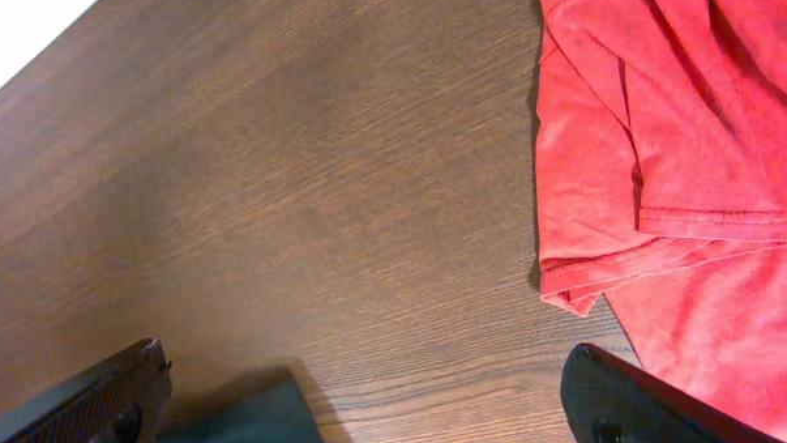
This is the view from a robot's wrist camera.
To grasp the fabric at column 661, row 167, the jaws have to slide right.
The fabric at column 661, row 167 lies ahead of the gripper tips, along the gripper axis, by 14.6 centimeters.
